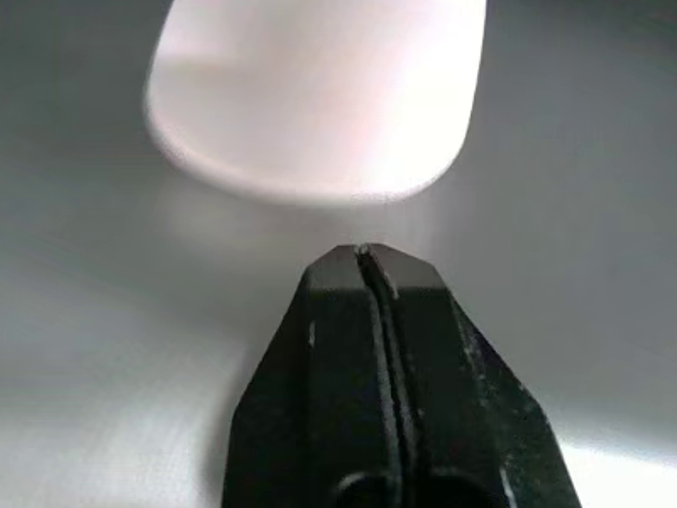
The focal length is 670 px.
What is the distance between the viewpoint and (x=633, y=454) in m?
0.090

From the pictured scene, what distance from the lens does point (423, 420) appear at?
0.208ft

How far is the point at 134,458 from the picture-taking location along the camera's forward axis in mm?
87

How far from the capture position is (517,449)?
0.064m

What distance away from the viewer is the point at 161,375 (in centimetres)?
9.3

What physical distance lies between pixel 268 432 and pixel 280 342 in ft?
0.040

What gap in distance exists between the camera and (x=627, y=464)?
8.9 centimetres

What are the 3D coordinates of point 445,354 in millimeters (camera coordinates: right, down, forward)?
(11, 10, 69)

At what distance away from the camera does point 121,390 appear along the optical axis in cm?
9.1

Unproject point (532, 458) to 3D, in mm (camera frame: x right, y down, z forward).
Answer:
(18, 19, 64)

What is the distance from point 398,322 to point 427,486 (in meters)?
0.018

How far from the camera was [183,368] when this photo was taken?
9.4cm

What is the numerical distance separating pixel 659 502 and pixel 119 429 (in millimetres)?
71

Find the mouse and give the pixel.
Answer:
[322, 36]
